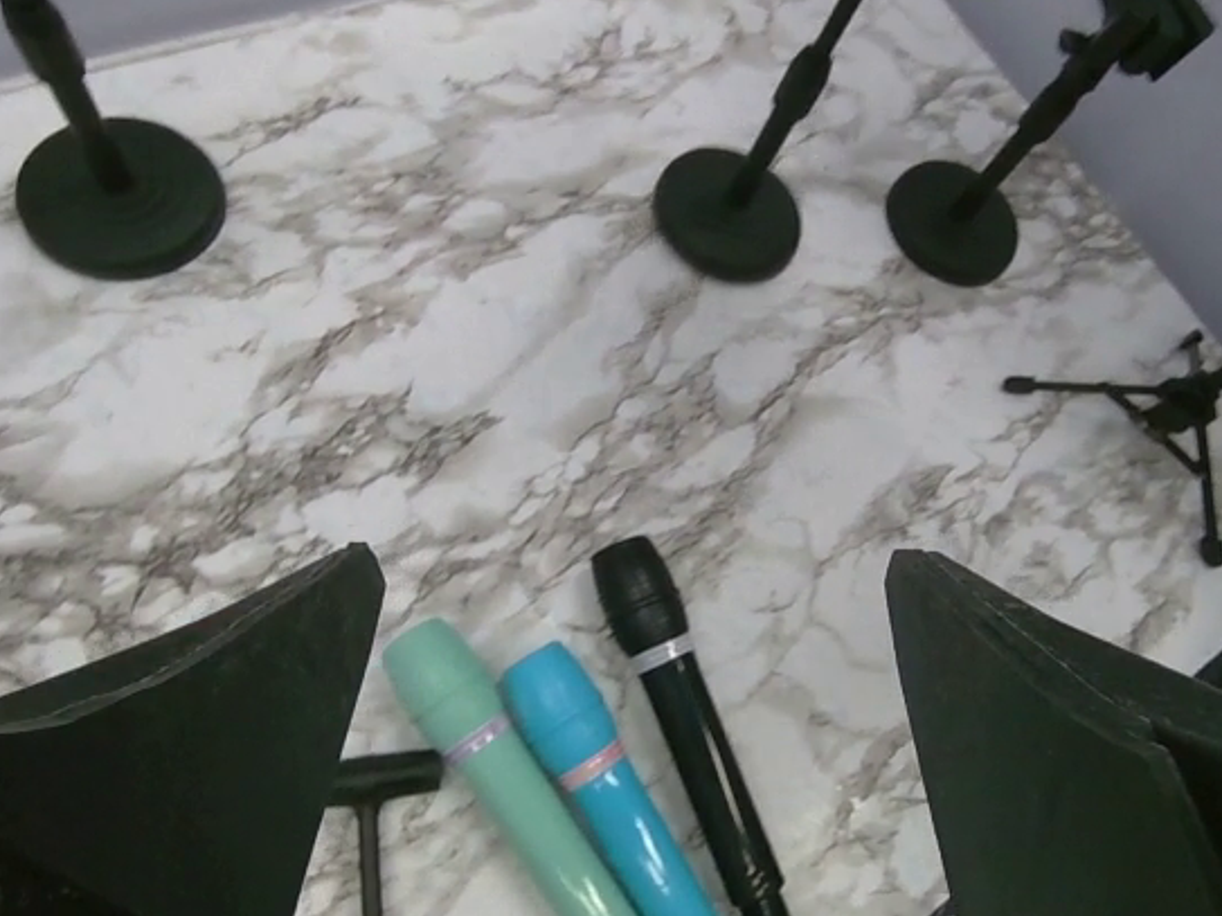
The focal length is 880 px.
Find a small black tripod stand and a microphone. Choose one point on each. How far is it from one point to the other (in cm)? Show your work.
Small black tripod stand: pixel (1189, 397), depth ≈ 59.7 cm
Microphone: pixel (563, 716), depth ≈ 44.4 cm
Gap across the image ≈ 44.2 cm
Depth gap = 59.7 - 44.4 = 15.3 cm
Straight-line distance = sqrt(gap across the image^2 + depth gap^2) = sqrt(44.2^2 + 15.3^2) = 46.8 cm
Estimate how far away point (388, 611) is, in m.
0.482
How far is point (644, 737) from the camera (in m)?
0.491
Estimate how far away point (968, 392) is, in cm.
63.6
